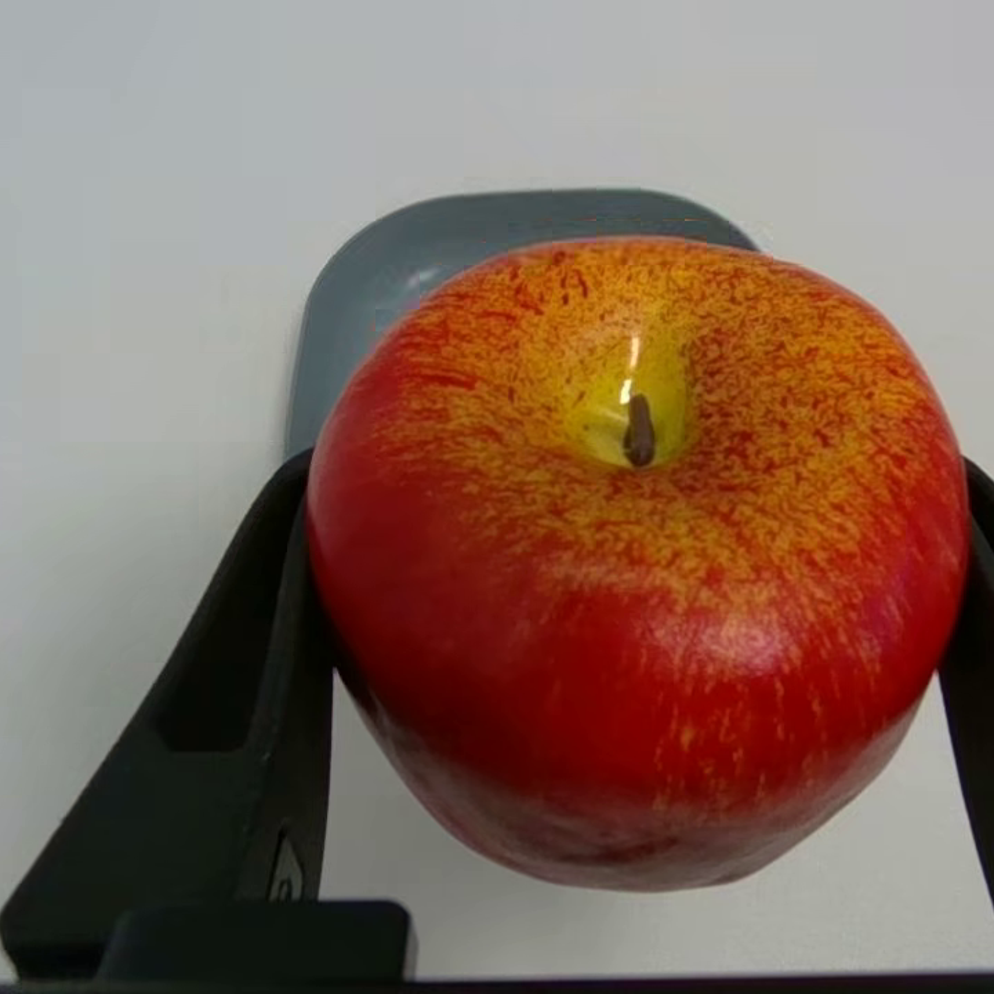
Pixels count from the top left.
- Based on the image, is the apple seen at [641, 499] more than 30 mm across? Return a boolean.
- True
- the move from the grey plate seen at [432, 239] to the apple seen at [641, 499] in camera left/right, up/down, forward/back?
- 48 mm right, 83 mm down and 196 mm back.
